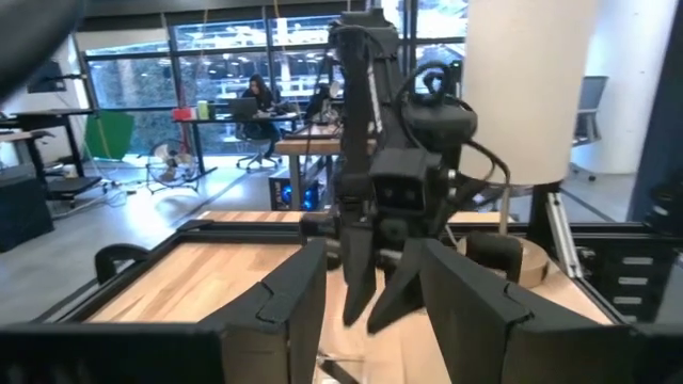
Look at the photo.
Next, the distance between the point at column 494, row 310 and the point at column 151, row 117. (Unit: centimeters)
Just about 550.7 centimeters.
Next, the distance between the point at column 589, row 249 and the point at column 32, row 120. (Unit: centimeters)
Just about 445.2 centimeters.
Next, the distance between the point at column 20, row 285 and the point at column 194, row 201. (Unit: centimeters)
Just about 165.8 centimeters.
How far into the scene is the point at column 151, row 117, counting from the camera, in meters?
Somewhere near 4.743 meters.
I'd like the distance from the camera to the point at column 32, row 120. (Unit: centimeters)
Somewhere near 330.7 centimeters.
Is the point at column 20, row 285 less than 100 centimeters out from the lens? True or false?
False.
